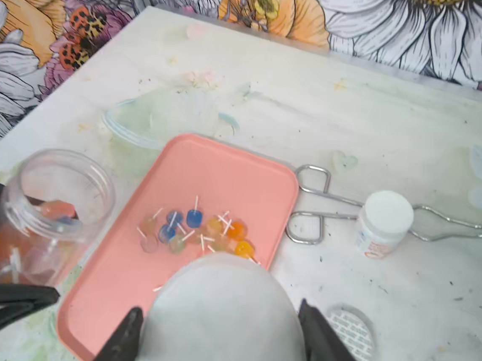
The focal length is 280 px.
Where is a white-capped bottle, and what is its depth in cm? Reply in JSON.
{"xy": [384, 217], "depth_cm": 26.8}
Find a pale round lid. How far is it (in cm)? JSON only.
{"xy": [217, 356], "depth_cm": 8.0}
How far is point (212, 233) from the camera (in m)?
0.375
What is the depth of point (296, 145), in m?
0.426
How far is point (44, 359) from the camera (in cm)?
34.1
